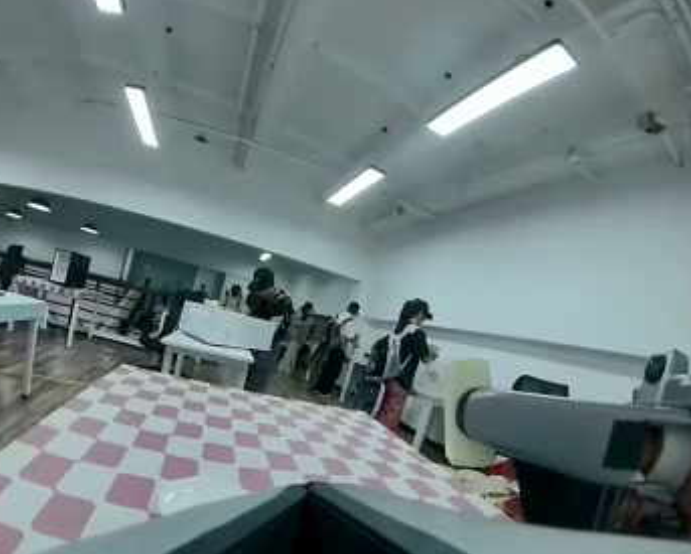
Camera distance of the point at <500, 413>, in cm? About 12.4 cm
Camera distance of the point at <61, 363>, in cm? About 223.3 cm
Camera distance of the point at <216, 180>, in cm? About 466.1 cm
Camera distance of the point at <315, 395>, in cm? About 411.8 cm
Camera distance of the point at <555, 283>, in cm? About 268.2 cm
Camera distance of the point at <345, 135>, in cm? About 374.8 cm
